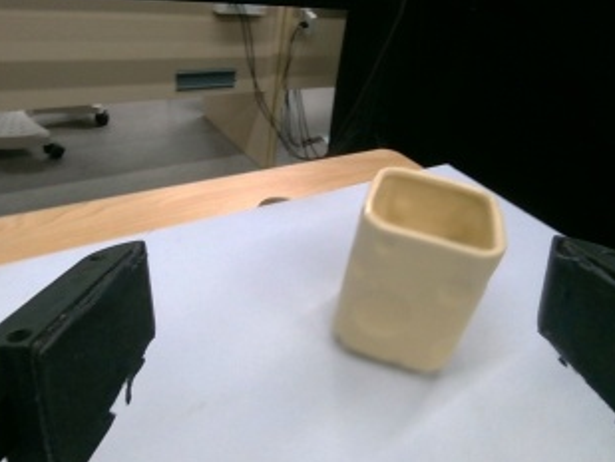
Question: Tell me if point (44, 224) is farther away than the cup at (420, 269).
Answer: yes

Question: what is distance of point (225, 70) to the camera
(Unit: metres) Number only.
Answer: 1.456

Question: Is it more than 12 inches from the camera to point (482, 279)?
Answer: no

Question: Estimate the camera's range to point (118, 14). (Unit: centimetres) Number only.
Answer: 118.8

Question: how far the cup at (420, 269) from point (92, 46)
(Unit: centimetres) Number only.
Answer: 128.5

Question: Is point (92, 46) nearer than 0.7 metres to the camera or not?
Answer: no

